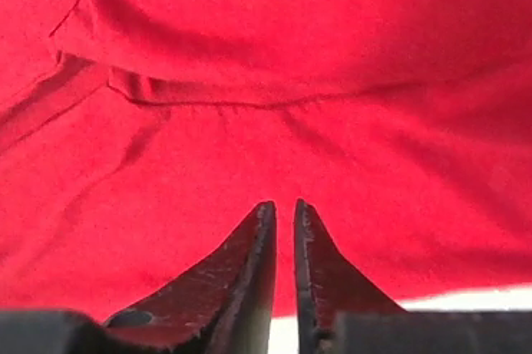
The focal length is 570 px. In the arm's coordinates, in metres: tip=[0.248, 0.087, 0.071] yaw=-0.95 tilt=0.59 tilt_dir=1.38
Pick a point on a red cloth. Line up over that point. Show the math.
Red cloth: pixel (456, 27)
Going straight down, the gripper lands at: (360, 132)
Error right in the image ≈ 0.029 m
Error up in the image ≈ 0.041 m
Image right, in the arm's axes = (cos(yaw), sin(yaw)) = (cos(-0.95), sin(-0.95)) = (0.582, -0.813)
Image up, in the arm's axes = (-sin(yaw), cos(yaw)) = (0.813, 0.582)
Move = error right × image right + error up × image up = 0.029 × (0.582, -0.813) + 0.041 × (0.813, 0.582) = (0.050, 0.000) m
Target = tip + move = (0.248, 0.087) + (0.050, 0.000) = (0.298, 0.087) m
Length of the move = √(0.050² + 0.000²) = 0.050 m
Lined up to begin with (within 0.02 m)? 0.050 ≥ 0.02, so no
